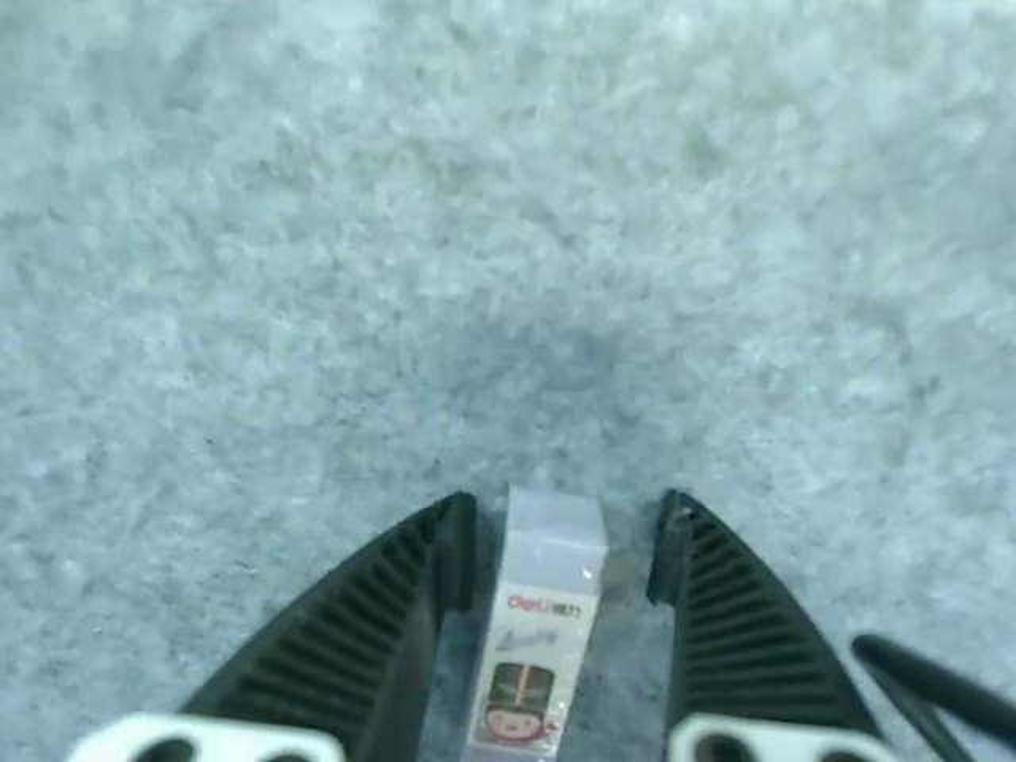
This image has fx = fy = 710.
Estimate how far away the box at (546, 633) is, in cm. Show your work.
True span ≈ 1.5 cm
Opposite edges: (488, 623), (588, 641)
Span in pixels = √((588 - 488)² + (641 - 623)²) = 102 px
Depth = focal length × true span / span in pixels = 710 × 1.5 / 102 = 10.4 cm
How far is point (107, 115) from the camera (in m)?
0.10
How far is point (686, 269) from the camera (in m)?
0.11
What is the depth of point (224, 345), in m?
0.11
